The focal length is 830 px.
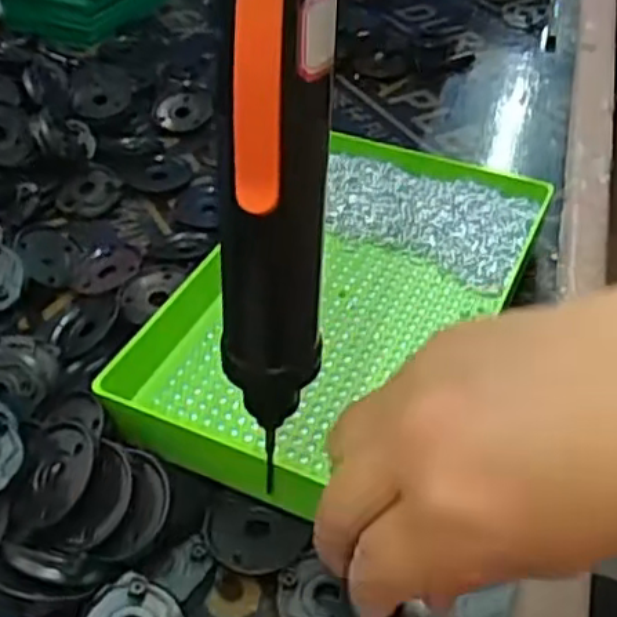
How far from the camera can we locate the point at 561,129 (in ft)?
1.992

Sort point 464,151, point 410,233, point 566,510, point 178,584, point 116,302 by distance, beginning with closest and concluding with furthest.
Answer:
point 566,510, point 178,584, point 116,302, point 410,233, point 464,151

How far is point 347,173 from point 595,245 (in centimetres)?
15.1

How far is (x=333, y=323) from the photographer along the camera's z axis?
433mm

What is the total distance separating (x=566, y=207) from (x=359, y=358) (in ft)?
0.607

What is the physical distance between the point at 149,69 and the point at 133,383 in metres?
0.353

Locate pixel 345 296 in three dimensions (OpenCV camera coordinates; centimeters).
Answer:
(2.0, -0.7, 44.5)

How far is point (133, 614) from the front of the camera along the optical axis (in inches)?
12.32

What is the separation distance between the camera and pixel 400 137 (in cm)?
59.9

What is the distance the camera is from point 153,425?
1.161 feet

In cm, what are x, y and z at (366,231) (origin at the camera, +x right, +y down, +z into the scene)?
(3.4, -4.5, 48.2)

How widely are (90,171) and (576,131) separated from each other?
0.334m

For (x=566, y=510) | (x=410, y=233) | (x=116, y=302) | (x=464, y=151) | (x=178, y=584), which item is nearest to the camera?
(x=566, y=510)

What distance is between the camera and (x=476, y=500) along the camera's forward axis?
0.750 ft

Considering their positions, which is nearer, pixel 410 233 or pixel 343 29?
pixel 410 233

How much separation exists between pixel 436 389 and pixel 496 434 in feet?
0.076

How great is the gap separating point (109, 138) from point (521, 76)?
1.069 ft

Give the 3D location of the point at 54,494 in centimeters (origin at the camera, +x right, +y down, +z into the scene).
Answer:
(-9.9, 7.3, 32.9)

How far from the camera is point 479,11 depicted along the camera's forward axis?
30.02 inches

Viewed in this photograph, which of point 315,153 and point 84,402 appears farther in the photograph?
point 84,402

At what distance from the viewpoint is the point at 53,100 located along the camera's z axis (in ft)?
1.836

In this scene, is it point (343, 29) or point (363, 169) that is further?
point (343, 29)

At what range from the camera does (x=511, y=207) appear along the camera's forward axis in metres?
0.480
